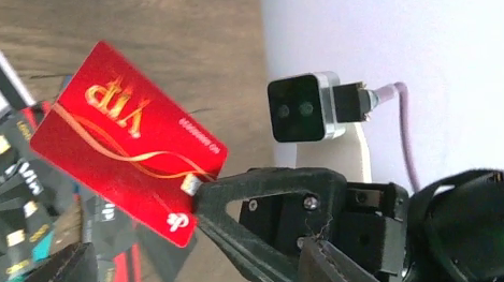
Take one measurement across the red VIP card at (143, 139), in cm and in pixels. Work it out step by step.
Physical span ≈ 5.2 cm
Edges: (104, 198), (171, 99)
Span in pixels = √((171 − 104)² + (198 − 99)²) = 120 px
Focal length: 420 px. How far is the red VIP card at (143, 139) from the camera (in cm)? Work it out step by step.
Depth = focal length × physical span ÷ span in pixels = 420 × 5.2 ÷ 120 = 18.2 cm
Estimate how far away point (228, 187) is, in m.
0.199
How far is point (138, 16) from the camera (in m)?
0.421
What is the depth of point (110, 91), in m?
0.173
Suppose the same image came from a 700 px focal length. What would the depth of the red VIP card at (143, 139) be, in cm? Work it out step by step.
Depth = focal length × physical span ÷ span in pixels = 700 × 5.2 ÷ 120 = 30.3 cm
